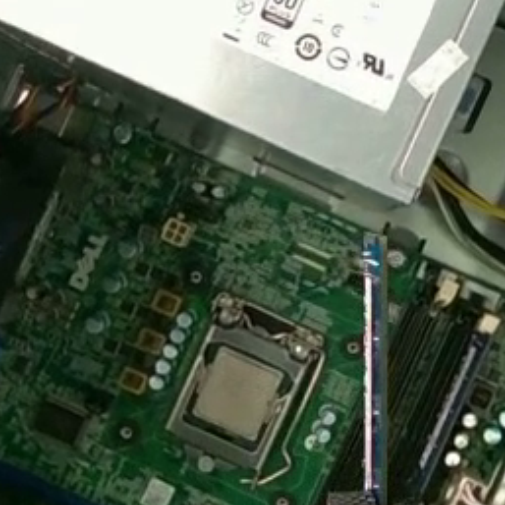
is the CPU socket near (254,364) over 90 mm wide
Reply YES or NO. NO.
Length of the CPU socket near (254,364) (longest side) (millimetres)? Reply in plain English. Measured end to end, the CPU socket near (254,364) is approximately 66 mm.
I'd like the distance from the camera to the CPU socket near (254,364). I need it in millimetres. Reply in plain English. The CPU socket near (254,364) has a depth from the camera of 333 mm.
